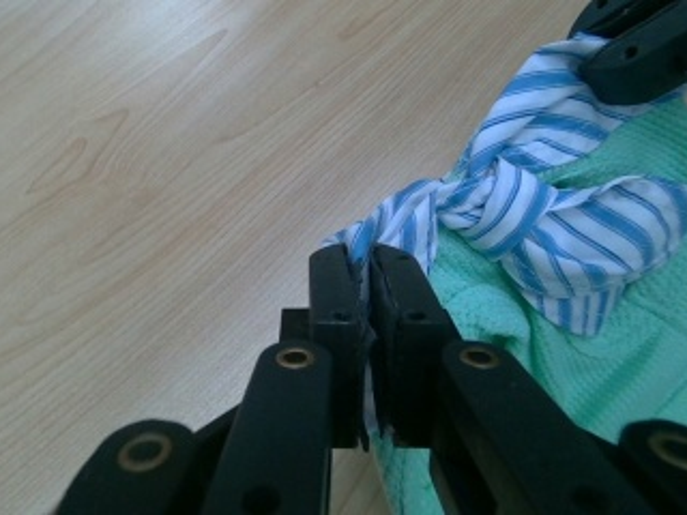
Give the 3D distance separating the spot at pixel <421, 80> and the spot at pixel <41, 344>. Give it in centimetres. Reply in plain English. The distance is about 21.3 centimetres.
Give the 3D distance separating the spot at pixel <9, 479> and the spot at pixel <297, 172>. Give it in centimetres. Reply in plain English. The distance is about 16.3 centimetres.
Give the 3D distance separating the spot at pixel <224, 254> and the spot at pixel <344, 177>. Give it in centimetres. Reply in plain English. The distance is about 6.5 centimetres.
